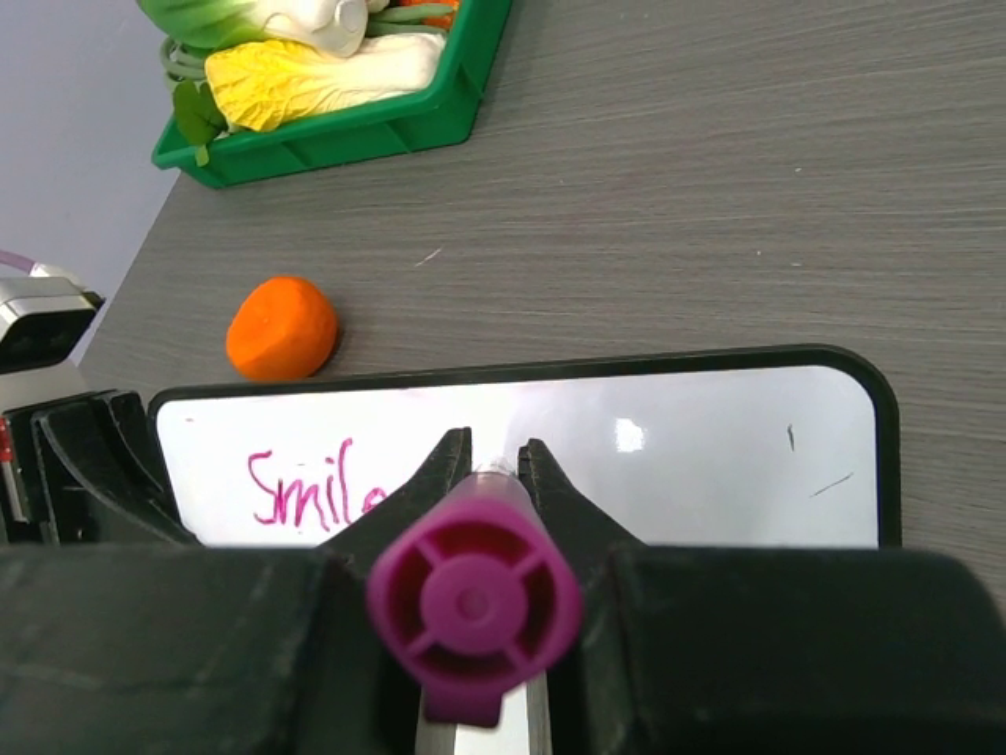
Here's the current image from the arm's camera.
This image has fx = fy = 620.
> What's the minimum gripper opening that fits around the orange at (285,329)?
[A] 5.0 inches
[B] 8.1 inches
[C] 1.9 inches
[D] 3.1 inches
D
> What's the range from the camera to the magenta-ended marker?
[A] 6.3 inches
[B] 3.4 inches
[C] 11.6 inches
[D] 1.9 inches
D
